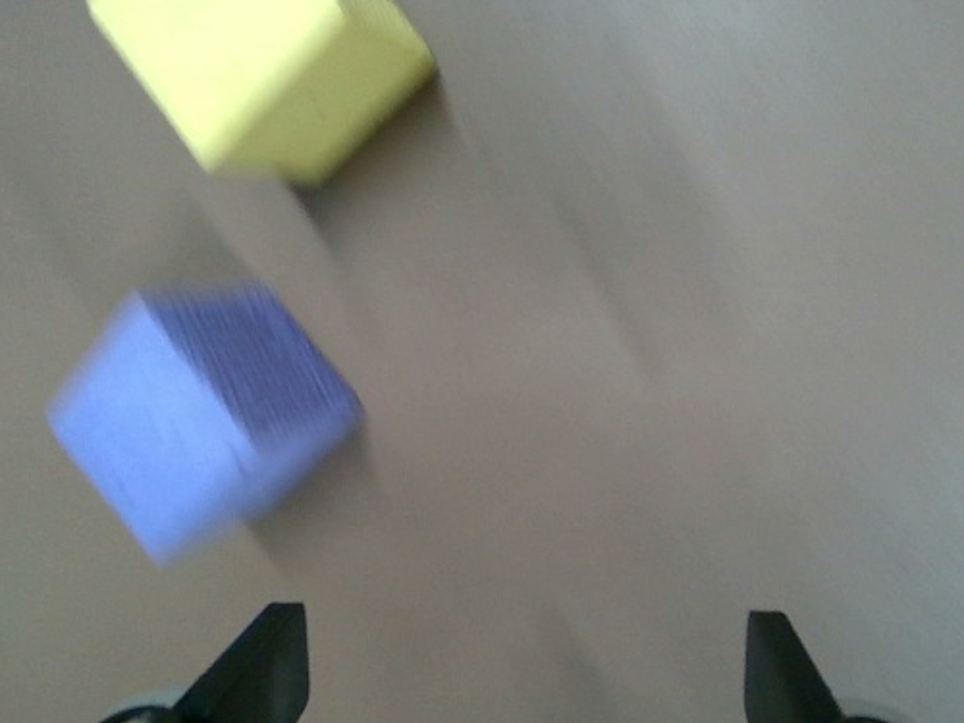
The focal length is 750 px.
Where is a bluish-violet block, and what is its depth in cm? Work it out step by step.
Location: (203, 405)
Endpoints: (97, 486), (295, 323)
Apparent size = sqrt((295 - 97)^2 + (486 - 323)^2) = 256 px
True size ≈ 8.4 cm
Depth = focal length * true size / apparent size = 750 * 8.4 / 256 = 24.6 cm
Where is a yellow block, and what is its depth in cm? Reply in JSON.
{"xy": [241, 6], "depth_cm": 20.2}
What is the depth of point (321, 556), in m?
0.298
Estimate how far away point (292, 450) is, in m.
0.249
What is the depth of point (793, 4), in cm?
22.4
